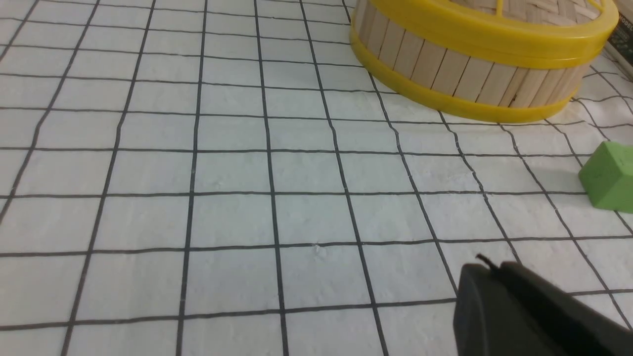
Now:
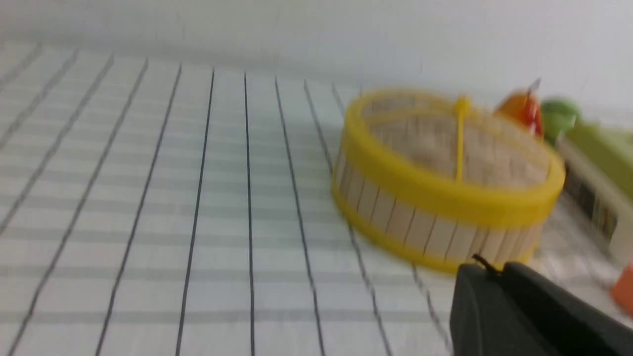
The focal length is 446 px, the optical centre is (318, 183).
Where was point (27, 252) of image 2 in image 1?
[24, 90]
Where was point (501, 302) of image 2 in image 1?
on the gripper
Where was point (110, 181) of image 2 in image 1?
[105, 20]
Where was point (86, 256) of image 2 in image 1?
[87, 96]
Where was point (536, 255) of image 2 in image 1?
[572, 107]
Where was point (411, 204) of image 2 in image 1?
[442, 43]
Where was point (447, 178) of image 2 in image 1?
[485, 13]
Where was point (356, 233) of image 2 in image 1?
[377, 81]
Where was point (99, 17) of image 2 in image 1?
out of view
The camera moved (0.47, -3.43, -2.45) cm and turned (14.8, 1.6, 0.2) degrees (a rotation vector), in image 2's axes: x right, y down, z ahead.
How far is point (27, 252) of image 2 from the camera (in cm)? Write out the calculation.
Same point in image 1: (24, 90)
Lens distortion: small
With the camera's turn undone = (24, 90) rotated by (-14.8, -1.6, -0.2) degrees = (12, 207)
Shift in y = 207 - 252 = -45 px
Pixels from centre = 207 - 183 = 24 px
Depth = (focal length * move down - pixels from centre * move ahead) / shift = (446 * (-3.43) - 24 * (-2.45)) / (-45) = (-1529.78 - (-58.8)) / (-45) = -1470.98 / (-45) = 32.7 cm
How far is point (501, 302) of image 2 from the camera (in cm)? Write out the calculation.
Same point in image 1: it moves with the camera, so can't triangulate
Estimated depth: about 9.5 cm
